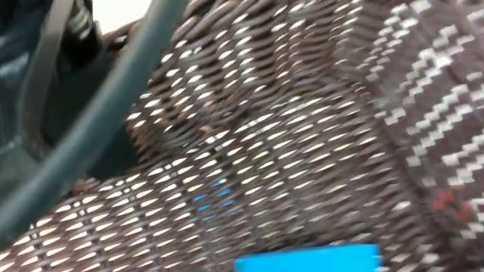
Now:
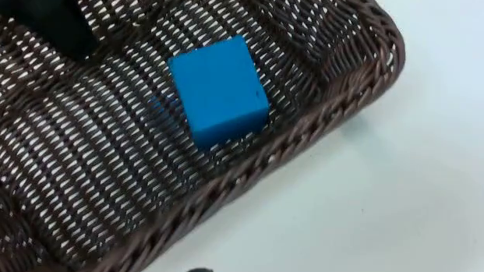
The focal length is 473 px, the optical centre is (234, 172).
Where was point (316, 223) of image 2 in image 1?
out of view
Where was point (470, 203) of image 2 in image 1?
out of view
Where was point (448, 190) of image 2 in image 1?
out of view
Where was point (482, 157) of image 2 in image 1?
out of view
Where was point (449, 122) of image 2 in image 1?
out of view
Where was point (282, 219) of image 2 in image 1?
out of view
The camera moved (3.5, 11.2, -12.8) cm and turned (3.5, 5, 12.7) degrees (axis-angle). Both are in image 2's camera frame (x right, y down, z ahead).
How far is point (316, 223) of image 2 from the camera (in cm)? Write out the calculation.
Same point in image 1: out of view, so can't triangulate
Depth ≈ 44.7 cm
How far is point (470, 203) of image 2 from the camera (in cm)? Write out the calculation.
Same point in image 1: out of view, so can't triangulate
Depth ≈ 44.7 cm
